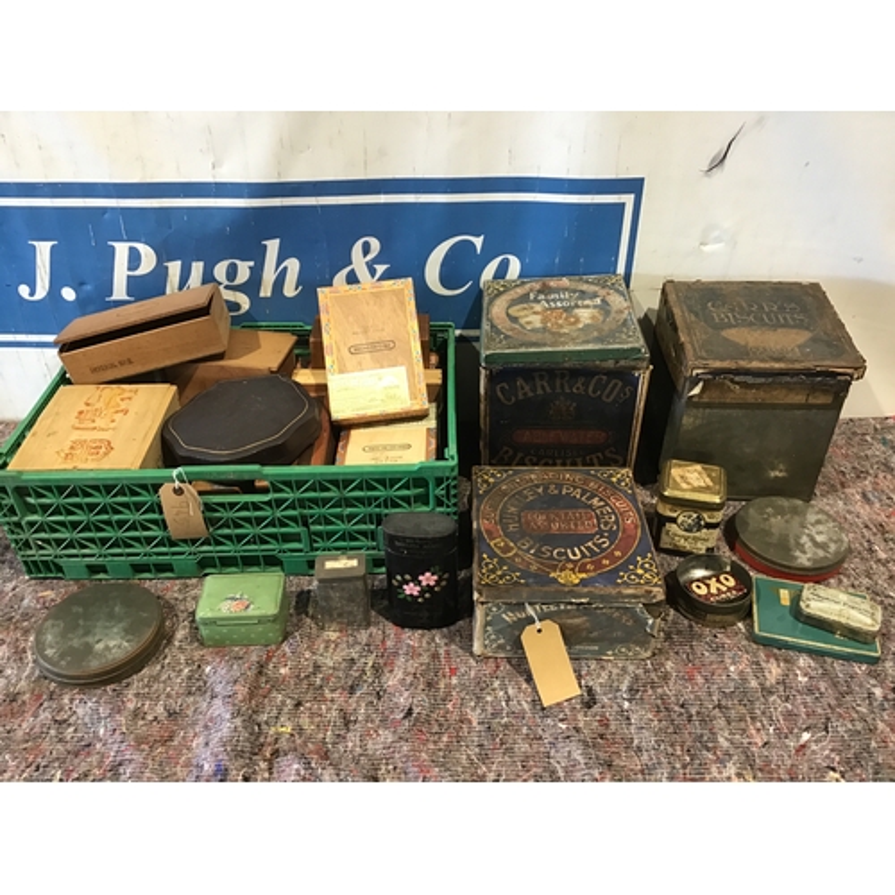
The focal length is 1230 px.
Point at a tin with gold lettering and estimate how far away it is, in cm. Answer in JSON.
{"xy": [564, 562], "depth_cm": 146.2}
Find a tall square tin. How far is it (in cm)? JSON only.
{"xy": [750, 382], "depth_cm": 158.4}
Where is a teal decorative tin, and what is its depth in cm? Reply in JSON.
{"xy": [561, 373], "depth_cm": 160.0}
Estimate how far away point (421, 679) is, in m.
1.463
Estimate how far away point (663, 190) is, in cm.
165.0
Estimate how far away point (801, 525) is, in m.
1.614
